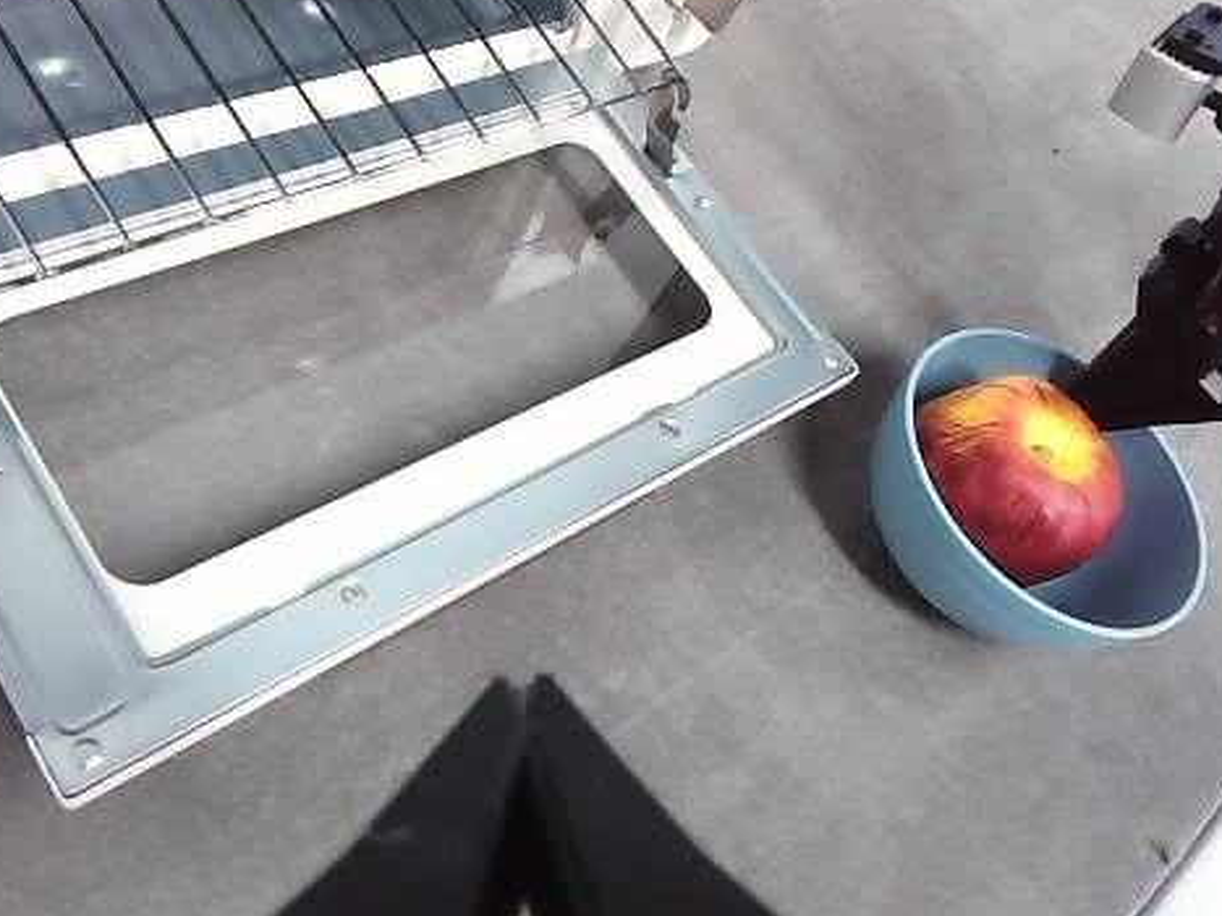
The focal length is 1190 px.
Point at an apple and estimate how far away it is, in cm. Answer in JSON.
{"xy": [1019, 461], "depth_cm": 39.6}
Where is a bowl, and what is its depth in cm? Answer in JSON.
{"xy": [1136, 590], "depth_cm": 42.1}
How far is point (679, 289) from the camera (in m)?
0.477
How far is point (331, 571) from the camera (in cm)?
32.4
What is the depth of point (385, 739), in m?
0.348
